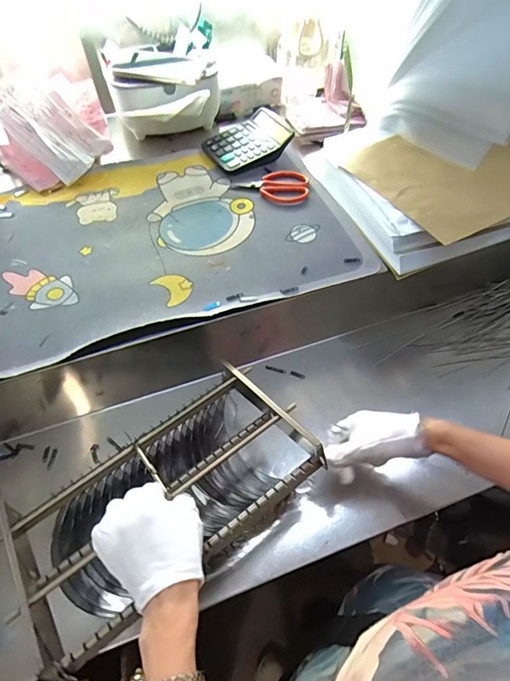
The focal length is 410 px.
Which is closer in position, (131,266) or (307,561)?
(307,561)

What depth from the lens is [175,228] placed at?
640 millimetres

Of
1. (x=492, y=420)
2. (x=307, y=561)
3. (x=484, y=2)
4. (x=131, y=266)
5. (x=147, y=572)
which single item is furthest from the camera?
(x=484, y=2)

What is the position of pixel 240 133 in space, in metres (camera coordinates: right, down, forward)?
(-0.027, -0.378, 0.752)

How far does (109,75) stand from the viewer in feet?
2.294

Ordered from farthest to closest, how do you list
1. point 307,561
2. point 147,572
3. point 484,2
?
1. point 484,2
2. point 307,561
3. point 147,572

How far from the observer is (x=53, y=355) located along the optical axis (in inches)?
20.24

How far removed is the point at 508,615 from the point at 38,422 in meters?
0.613

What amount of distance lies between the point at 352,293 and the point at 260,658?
3.204ft

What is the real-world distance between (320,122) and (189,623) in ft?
2.739

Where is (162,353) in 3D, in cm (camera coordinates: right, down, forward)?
(-14.8, 2.0, 65.9)

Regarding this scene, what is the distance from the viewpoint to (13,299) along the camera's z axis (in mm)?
564

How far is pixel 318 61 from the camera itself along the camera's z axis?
82.5cm

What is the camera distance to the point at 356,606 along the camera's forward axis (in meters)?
0.599

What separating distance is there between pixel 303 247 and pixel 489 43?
692 mm

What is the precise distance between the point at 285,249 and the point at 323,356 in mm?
190

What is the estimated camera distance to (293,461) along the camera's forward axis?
0.604m

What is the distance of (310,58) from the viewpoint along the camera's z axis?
2.587 feet

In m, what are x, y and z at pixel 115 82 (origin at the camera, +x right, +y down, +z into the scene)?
(-0.233, -0.431, 0.689)

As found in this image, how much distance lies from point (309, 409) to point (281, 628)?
83.5 centimetres

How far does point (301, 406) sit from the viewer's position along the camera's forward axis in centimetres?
64.7

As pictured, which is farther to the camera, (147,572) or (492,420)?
(492,420)

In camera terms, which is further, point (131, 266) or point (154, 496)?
point (131, 266)
